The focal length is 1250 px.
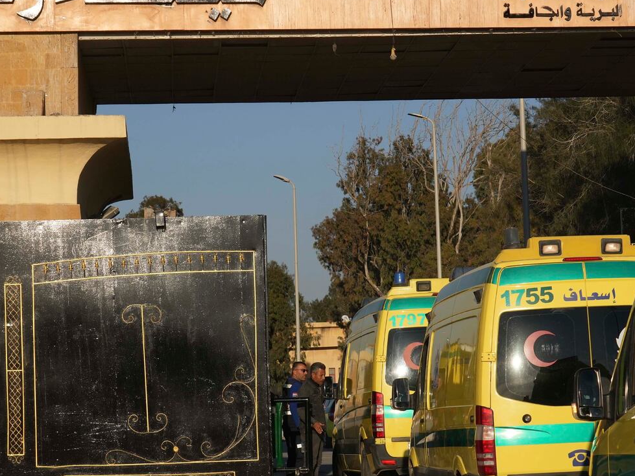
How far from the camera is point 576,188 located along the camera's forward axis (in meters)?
47.1

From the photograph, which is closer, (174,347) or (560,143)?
(174,347)

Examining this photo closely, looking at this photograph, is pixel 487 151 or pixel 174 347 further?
pixel 487 151

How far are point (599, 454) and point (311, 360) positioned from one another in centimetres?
7034

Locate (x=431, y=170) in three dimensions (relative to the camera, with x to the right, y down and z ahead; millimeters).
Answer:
(4588, -2695, 50255)

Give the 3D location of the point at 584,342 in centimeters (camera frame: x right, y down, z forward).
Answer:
(208, 82, 969)

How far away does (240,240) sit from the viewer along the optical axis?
49.0 ft

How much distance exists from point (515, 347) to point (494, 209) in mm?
46404

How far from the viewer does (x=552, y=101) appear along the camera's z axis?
1983 inches

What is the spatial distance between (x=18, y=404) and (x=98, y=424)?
3.20 feet

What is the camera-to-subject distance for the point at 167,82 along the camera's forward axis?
772 inches

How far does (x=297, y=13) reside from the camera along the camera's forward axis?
16.7 metres

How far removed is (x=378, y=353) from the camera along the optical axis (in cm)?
1583

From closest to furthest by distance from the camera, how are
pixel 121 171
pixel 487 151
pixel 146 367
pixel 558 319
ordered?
pixel 558 319, pixel 146 367, pixel 121 171, pixel 487 151

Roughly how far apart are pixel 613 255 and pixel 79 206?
796 cm

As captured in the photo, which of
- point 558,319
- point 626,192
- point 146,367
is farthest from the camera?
point 626,192

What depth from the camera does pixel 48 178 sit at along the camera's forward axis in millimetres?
15740

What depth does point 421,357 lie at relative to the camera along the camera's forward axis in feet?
41.1

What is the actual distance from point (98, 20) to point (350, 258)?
3419cm

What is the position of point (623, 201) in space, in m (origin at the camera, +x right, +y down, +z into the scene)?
(10.98, -1.32, 44.89)

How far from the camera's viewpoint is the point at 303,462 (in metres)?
15.8

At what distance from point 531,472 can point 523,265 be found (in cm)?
159

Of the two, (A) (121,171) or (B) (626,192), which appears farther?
(B) (626,192)
